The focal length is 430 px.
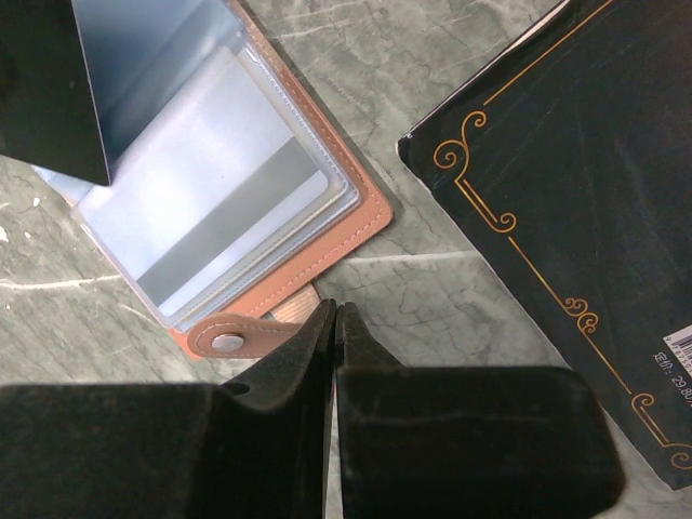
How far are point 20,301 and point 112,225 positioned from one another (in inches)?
3.32

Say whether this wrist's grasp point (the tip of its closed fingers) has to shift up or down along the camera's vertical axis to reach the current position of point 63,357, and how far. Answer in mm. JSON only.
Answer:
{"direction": "down", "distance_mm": 32}

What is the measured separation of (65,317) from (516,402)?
0.217m

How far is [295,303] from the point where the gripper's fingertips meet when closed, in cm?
1.9

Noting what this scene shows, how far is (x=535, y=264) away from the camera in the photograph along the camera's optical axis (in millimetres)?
119

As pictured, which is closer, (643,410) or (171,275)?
(643,410)

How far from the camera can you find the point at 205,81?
13.5 cm

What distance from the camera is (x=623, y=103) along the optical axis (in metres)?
0.101

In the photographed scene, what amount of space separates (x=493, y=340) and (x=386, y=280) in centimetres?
4.2

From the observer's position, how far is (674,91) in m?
0.099

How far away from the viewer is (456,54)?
12.2 cm

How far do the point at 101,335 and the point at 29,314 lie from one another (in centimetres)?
4.0

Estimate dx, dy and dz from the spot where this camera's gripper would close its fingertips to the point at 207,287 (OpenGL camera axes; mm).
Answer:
(-51, 6, -6)

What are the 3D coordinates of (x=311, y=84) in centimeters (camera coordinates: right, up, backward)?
(-1.3, 5.4, -13.4)

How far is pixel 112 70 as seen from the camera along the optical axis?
0.459 ft

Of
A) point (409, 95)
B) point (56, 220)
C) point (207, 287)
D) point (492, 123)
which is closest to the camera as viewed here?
point (492, 123)

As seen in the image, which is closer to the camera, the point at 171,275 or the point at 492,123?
the point at 492,123

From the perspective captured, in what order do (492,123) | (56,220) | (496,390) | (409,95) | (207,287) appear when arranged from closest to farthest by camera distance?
(496,390), (492,123), (409,95), (207,287), (56,220)

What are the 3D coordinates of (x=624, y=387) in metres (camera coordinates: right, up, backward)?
(0.082, -0.040, -0.128)

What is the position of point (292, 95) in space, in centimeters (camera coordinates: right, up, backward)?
(-2.0, 5.1, -13.5)

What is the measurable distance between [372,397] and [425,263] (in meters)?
0.114

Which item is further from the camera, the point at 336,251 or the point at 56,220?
the point at 56,220

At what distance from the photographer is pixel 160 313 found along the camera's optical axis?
6.42 inches

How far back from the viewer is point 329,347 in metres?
0.101

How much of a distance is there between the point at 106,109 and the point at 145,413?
147 millimetres

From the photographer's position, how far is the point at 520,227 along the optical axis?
0.116 metres

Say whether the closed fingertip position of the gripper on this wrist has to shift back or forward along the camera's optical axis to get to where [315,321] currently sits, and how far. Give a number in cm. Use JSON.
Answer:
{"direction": "back", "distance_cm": 2.9}
